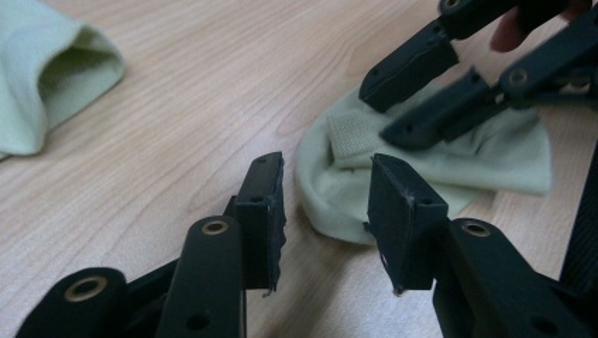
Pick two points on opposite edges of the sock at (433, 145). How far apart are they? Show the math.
Real span ≈ 10.4 cm
Edges: (296, 186), (537, 116)
Span in pixels = √((537 - 296)² + (186 - 116)²) = 251 px
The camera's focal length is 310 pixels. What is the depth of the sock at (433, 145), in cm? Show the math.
Distance from the camera = focal length × real span / span in pixels = 310 × 10.4 / 251 = 12.8 cm
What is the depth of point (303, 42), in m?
0.18
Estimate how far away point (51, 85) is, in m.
0.13
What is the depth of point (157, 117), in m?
0.14
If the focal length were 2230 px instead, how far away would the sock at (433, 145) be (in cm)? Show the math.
Distance from the camera = focal length × real span / span in pixels = 2230 × 10.4 / 251 = 92.4 cm
